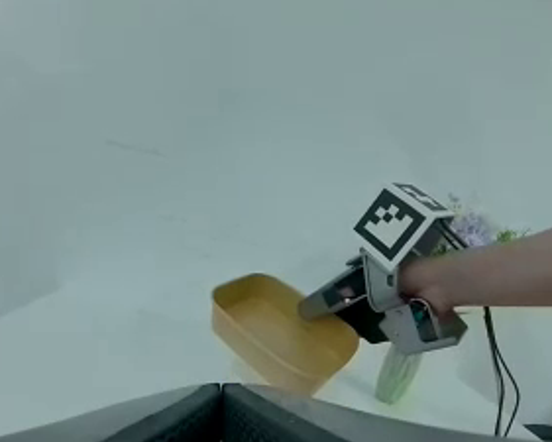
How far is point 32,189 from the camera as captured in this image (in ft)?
1.538

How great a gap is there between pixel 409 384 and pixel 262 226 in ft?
1.218

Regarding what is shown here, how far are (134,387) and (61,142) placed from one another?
0.478 metres

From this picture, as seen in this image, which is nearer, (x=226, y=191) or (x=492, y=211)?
(x=226, y=191)

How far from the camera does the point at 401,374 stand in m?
0.425

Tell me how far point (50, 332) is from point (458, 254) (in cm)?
50.9

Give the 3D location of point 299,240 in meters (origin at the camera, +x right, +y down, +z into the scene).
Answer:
(0.045, 0.037, 0.564)

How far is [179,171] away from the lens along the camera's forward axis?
0.523 m

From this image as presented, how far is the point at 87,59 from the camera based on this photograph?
0.488 metres

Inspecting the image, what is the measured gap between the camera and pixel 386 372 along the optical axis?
44.3 cm

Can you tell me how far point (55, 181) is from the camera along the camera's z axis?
0.478m

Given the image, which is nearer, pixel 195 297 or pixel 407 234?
pixel 407 234

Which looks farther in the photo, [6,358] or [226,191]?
[226,191]

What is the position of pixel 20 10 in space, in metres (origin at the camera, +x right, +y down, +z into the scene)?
(-0.557, -0.509, 0.453)

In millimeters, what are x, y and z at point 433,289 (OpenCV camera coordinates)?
(153, 64, 274)

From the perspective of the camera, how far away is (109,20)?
0.494m

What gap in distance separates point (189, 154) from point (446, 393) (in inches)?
27.36

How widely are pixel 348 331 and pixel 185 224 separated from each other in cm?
33.9

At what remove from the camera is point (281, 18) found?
558 millimetres

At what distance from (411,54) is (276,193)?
448 millimetres

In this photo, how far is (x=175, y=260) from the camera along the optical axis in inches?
20.55
